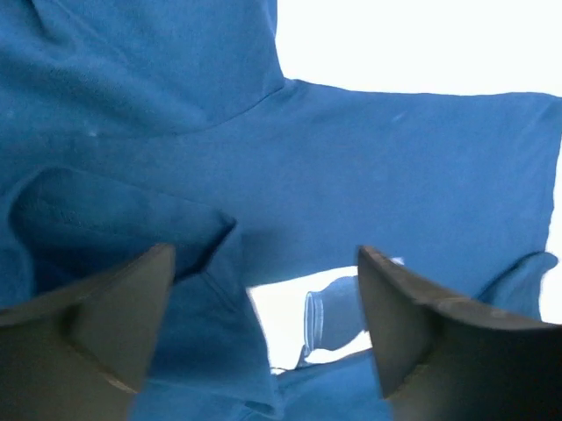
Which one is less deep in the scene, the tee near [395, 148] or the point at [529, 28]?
the tee near [395, 148]
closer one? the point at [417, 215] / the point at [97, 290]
the point at [97, 290]
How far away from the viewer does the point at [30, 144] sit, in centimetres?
14.1 cm
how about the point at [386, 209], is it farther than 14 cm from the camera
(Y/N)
Y
